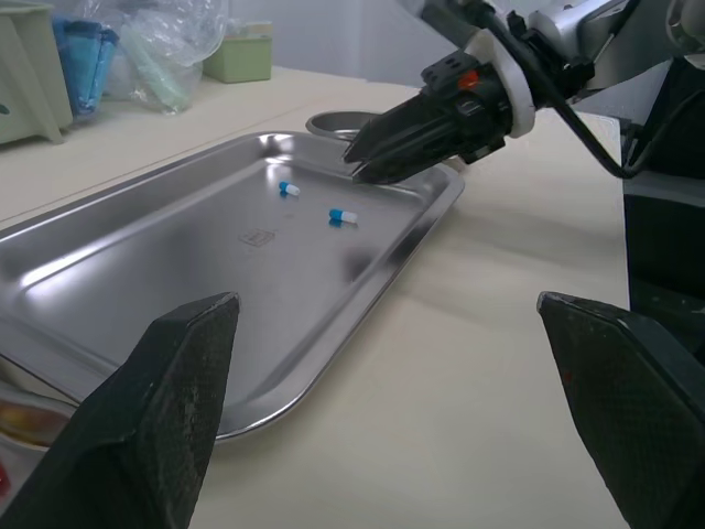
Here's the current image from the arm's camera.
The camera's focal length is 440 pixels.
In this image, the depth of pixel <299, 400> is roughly 16.2 centimetres.
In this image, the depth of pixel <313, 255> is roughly 29.0 centimetres.
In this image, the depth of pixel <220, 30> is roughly 63.8 centimetres.
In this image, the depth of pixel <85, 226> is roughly 28.9 centimetres.
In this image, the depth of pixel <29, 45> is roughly 40.0 centimetres.
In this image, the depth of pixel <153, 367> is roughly 6.5 centimetres.
